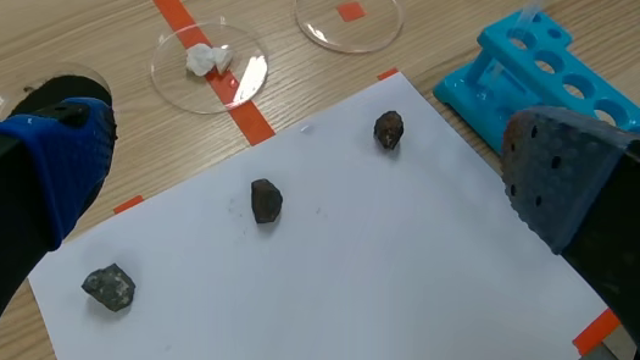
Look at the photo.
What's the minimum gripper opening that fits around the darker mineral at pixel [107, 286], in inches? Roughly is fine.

1 inch

